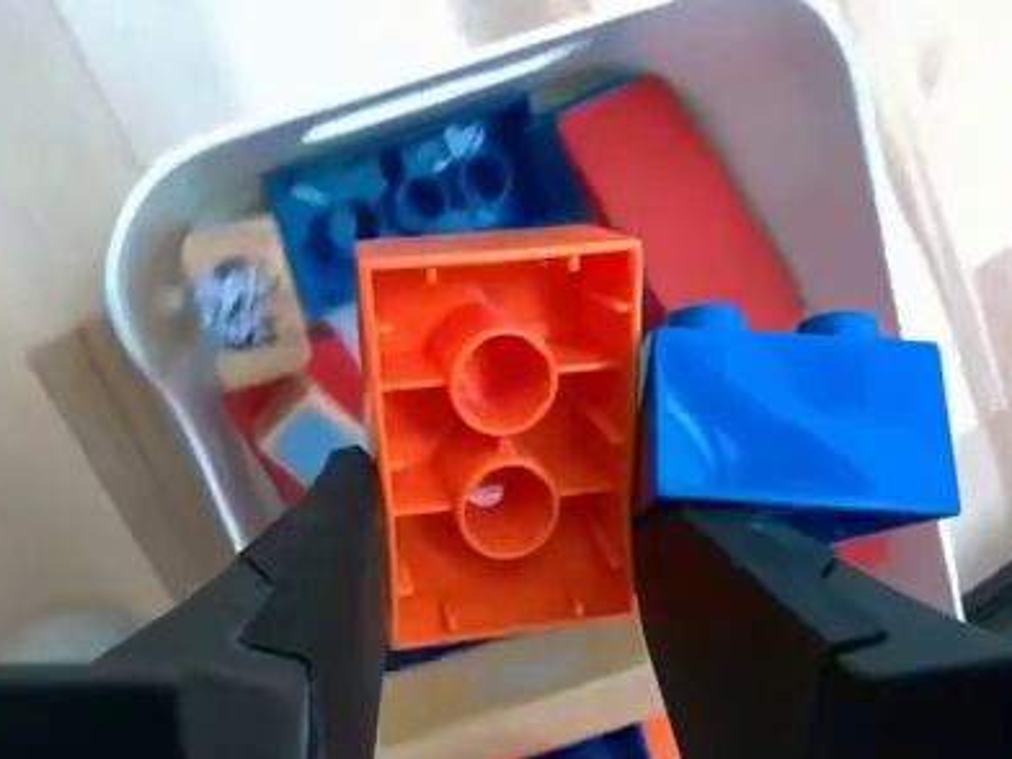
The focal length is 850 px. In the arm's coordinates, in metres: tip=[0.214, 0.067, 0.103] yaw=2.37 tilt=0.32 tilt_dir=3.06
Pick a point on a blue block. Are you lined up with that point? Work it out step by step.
Blue block: at (796, 419)
Spot straight below the gripper: (516, 489)
Gap right in the picture ~ 0.023 m
Gap up in the picture ~ 0.014 m
Picture right, in the arm's axes = (cos(yaw), sin(yaw)) = (cos(2.37), sin(2.37)) = (-0.717, 0.697)
Picture up, in the arm's axes = (-sin(yaw), cos(yaw)) = (-0.697, -0.717)
Move = gap right * picture right + gap up * picture up = 0.023 * (-0.717, 0.697) + 0.014 * (-0.697, -0.717) = (-0.026, 0.006) m
Target = tip + move = (0.214, 0.067) + (-0.026, 0.006) = (0.188, 0.073) m
Length of the move = sqrt((-0.026)**2 + 0.006**2) = 0.027 m
Lined up (within 0.02 m)? 0.027 >= 0.02, so no
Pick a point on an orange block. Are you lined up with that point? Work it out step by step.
Orange block: at (499, 311)
Spot straight below the gripper: (516, 489)
Gap right in the picture ~ -0.005 m
Gap up in the picture ~ 0.024 m
Picture right, in the arm's axes = (cos(yaw), sin(yaw)) = (cos(2.37), sin(2.37)) = (-0.717, 0.697)
Picture up, in the arm's axes = (-sin(yaw), cos(yaw)) = (-0.697, -0.717)
Move = gap right * picture right + gap up * picture up = -0.005 * (-0.717, 0.697) + 0.024 * (-0.697, -0.717) = (-0.013, -0.021) m
Target = tip + move = (0.214, 0.067) + (-0.013, -0.021) = (0.201, 0.046) m
Length of the move = sqrt((-0.013)**2 + (-0.021)**2) = 0.025 m
Lined up (within 0.02 m)? 0.025 >= 0.02, so no
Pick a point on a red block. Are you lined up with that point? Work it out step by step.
Red block: at (664, 197)
Spot straight below the gripper: (516, 489)
Gap right in the picture ~ 0.056 m
Gap up in the picture ~ 0.039 m
Picture right, in the arm's axes = (cos(yaw), sin(yaw)) = (cos(2.37), sin(2.37)) = (-0.717, 0.697)
Picture up, in the arm's axes = (-sin(yaw), cos(yaw)) = (-0.697, -0.717)
Move = gap right * picture right + gap up * picture up = 0.056 * (-0.717, 0.697) + 0.039 * (-0.697, -0.717) = (-0.067, 0.011) m
Target = tip + move = (0.214, 0.067) + (-0.067, 0.011) = (0.147, 0.078) m
Length of the move = sqrt((-0.067)**2 + 0.011**2) = 0.068 m
Lined up (within 0.02 m)? 0.068 >= 0.02, so no
